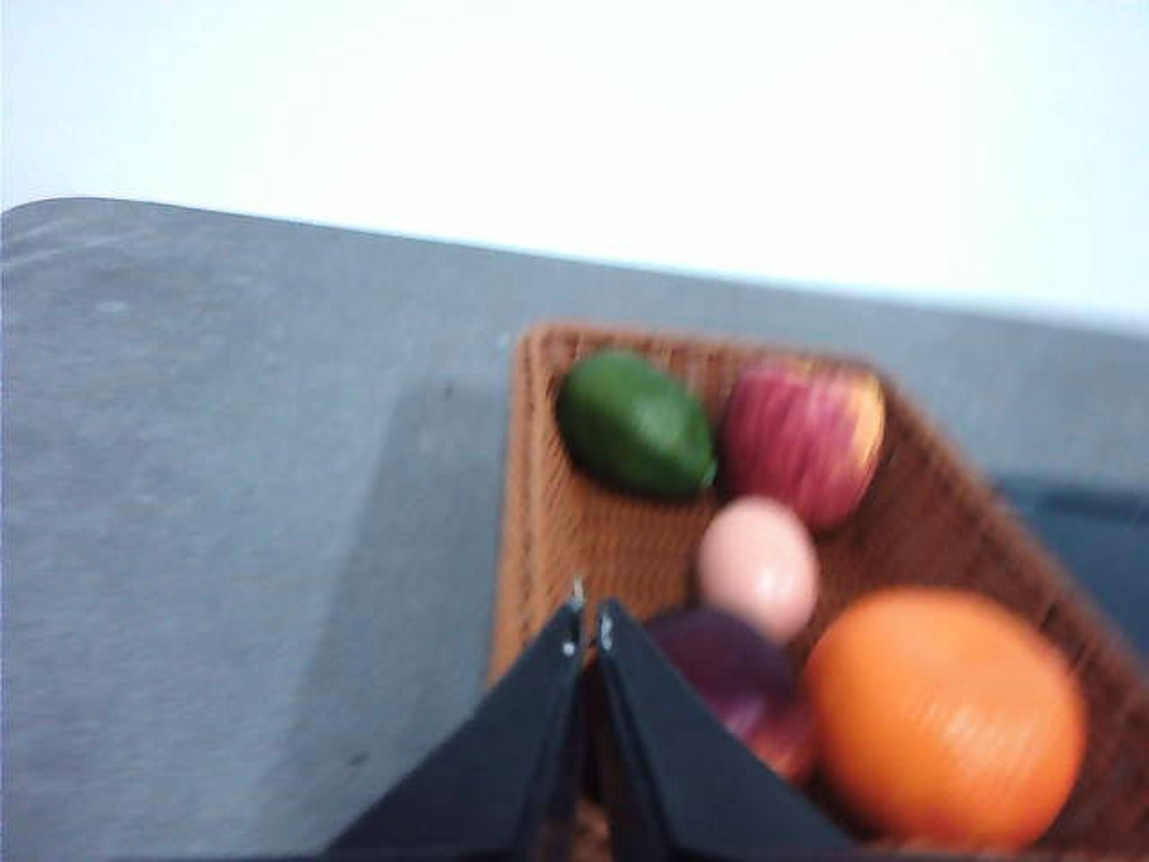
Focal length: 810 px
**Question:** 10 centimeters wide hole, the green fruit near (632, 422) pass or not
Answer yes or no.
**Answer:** yes

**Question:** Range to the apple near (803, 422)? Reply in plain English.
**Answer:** The camera is separated from the apple near (803, 422) by 34.4 centimeters.

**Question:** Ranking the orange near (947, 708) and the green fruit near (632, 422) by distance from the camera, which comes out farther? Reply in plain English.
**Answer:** Of the two, the orange near (947, 708) and the green fruit near (632, 422), the farther is the green fruit.

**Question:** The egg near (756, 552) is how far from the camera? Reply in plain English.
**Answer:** The egg near (756, 552) lies at roughly 29.9 centimeters from the camera.

